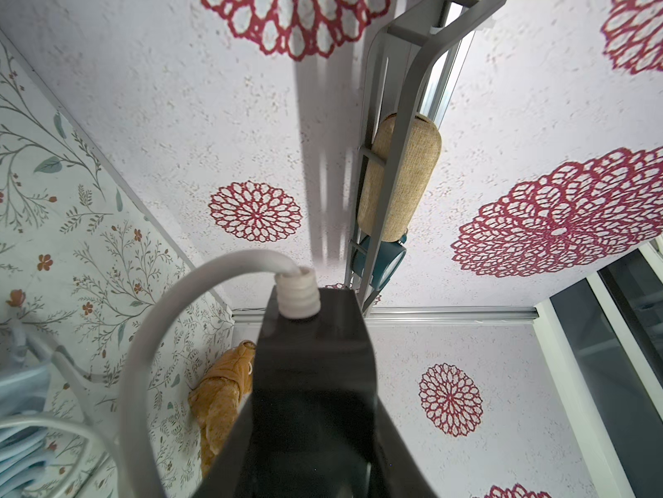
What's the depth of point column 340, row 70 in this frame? Its depth is about 0.305 meters.
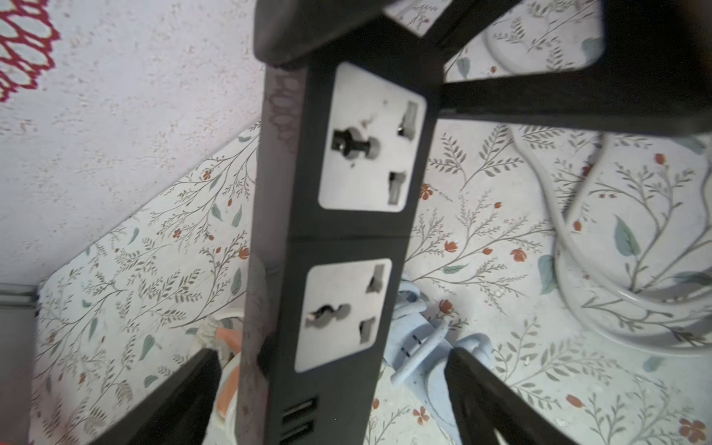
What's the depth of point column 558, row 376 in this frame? Its depth is about 0.184 meters.
